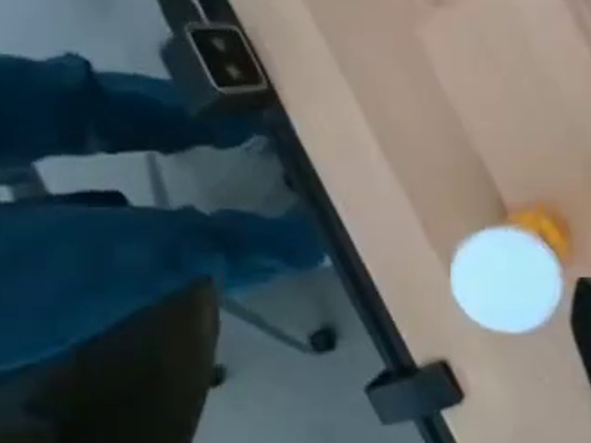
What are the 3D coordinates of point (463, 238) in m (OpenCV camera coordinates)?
(0.092, 0.009, 0.310)

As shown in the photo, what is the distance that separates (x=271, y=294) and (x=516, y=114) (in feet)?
3.79

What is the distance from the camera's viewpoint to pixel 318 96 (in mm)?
339

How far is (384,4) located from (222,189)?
1111mm

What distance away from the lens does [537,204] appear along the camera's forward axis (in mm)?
284

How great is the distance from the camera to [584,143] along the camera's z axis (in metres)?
0.27

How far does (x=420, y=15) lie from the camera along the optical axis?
11.59 inches

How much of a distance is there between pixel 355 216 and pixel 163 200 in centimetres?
122.4

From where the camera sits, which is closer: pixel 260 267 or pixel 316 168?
pixel 316 168

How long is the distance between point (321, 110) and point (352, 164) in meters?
0.04

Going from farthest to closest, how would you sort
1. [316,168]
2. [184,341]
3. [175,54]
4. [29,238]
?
[29,238] > [316,168] > [175,54] > [184,341]

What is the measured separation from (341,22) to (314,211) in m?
0.11

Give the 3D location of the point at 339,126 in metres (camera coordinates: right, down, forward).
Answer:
(0.026, -0.055, 0.336)

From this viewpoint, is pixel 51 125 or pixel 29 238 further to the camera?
pixel 51 125

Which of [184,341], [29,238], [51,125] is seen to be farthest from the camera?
[51,125]

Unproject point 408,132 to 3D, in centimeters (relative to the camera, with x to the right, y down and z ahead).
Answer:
(6.2, -4.9, 31.3)

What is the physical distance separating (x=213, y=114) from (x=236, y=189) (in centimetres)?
104.4

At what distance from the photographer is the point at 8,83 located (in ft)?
2.34

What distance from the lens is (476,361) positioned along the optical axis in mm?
322

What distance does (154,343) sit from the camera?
3.18 inches

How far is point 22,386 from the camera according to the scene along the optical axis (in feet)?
0.23

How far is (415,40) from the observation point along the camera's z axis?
0.982ft

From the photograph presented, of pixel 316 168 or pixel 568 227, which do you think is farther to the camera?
pixel 316 168
